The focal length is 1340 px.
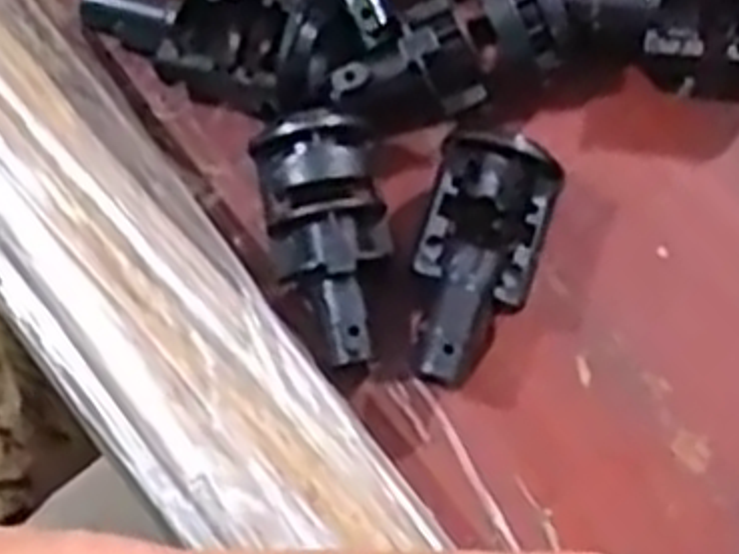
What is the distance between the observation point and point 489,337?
0.950 feet

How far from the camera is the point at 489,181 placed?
29.2cm

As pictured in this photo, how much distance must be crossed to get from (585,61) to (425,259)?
0.060 metres

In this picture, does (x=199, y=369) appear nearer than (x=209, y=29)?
Yes

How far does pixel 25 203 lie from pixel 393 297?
0.081 m

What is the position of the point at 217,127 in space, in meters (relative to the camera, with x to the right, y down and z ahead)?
(-0.034, -0.034, 0.311)

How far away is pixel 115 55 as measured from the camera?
312 mm

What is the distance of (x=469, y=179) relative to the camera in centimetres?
29.0

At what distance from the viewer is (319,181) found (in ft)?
0.917

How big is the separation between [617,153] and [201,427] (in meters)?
0.112

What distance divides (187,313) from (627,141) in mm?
107

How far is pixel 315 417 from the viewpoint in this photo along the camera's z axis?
27.5 cm

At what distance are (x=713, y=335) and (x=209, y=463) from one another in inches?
4.39

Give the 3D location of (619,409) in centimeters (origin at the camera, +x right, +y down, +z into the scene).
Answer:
(5.4, 2.8, 28.4)

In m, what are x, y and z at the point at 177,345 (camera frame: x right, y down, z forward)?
(-0.040, 0.014, 0.279)

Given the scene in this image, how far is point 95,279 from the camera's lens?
0.284 meters

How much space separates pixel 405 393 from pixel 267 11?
3.56 inches

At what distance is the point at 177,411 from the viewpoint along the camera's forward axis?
27.7cm

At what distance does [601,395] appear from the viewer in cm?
28.5
